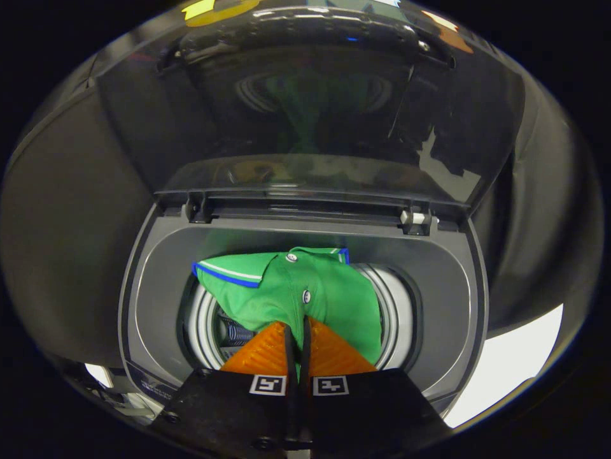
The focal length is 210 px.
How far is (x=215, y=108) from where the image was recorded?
12.7 centimetres

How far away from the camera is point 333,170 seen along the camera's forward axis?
0.606 ft

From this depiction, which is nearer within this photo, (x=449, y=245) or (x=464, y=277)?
(x=464, y=277)

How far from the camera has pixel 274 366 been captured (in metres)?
0.08

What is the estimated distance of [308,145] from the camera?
162mm

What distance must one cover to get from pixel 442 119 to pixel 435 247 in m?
0.15

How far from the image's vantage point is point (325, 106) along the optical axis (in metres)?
0.12

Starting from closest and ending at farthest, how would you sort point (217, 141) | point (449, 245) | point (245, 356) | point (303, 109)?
point (245, 356) → point (303, 109) → point (217, 141) → point (449, 245)

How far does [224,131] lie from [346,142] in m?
0.11

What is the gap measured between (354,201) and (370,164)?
0.05 metres

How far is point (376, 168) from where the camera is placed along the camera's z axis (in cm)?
17.6

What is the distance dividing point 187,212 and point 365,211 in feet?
0.66

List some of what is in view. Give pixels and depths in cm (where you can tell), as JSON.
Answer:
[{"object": "top-loading washing machine", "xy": [438, 306]}, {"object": "drum", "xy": [203, 325]}, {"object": "lid", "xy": [304, 115], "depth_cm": 13.4}]

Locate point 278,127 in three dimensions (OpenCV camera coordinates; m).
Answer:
(-0.022, -0.095, 0.146)

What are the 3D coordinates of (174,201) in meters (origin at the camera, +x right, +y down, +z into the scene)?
(-0.167, -0.041, 0.220)

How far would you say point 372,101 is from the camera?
0.379ft

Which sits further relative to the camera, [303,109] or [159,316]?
[159,316]

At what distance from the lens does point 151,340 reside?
12.9 centimetres
